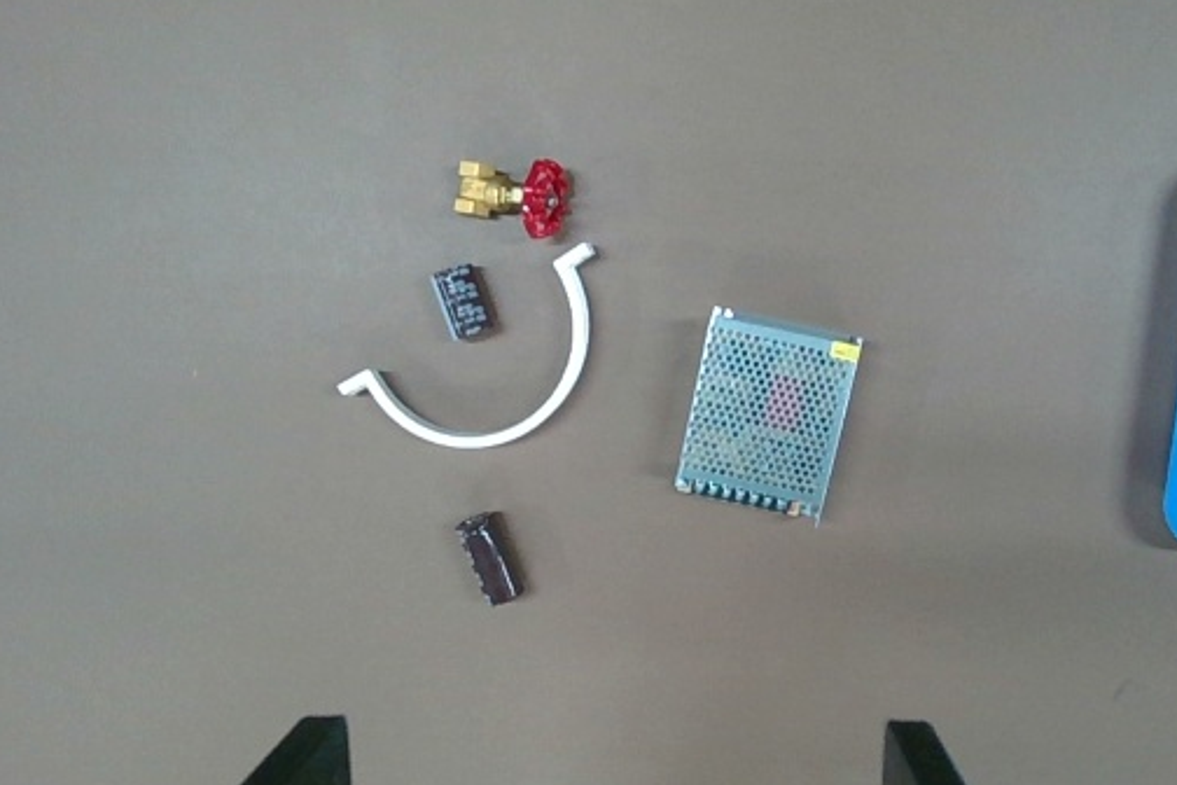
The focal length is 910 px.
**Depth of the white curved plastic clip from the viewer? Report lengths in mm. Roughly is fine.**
Its depth is about 617 millimetres.

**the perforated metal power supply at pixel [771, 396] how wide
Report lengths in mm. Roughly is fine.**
98 millimetres

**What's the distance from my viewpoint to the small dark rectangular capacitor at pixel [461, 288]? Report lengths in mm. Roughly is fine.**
Roughly 606 millimetres.

